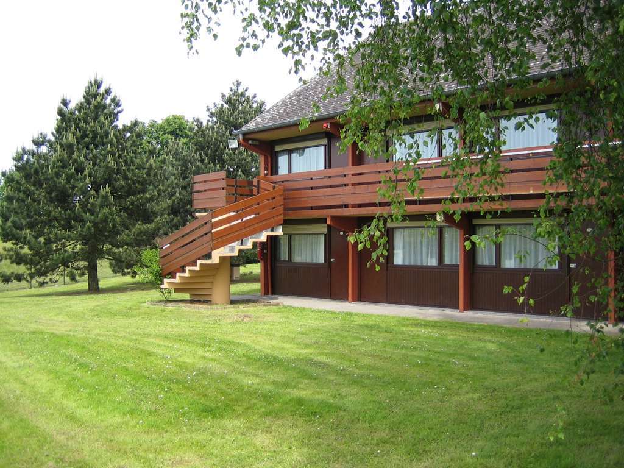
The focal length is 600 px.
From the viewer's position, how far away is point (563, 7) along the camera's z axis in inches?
196

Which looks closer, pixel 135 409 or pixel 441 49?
pixel 441 49

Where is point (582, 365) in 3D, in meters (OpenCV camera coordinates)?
(3.76, 1.82, 8.28)

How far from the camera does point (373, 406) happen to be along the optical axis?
23.8 feet

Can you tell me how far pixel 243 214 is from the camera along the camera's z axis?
17.3 metres

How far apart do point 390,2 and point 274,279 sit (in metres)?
15.7

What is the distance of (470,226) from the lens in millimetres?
15992

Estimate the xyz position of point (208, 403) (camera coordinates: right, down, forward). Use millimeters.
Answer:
(-1280, 2095, 7387)

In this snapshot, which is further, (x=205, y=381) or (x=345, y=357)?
(x=345, y=357)

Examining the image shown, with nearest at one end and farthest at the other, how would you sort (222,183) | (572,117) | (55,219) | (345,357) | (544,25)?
1. (572,117)
2. (345,357)
3. (544,25)
4. (222,183)
5. (55,219)

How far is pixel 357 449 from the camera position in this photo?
591cm

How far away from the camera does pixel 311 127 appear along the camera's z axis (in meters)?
18.5

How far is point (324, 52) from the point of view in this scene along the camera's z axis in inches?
261

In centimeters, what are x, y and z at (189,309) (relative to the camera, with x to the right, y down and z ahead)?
(-346, 212, 1680)

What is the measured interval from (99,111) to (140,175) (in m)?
3.19

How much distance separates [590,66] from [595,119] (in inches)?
21.6

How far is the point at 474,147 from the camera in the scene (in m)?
5.71

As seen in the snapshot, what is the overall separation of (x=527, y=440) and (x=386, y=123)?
3.66 meters

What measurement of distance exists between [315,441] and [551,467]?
7.41 feet

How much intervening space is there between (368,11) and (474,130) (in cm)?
196

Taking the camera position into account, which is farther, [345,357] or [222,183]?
[222,183]

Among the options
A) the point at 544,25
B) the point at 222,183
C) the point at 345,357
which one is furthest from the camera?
the point at 222,183

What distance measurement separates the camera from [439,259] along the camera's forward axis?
1688 centimetres
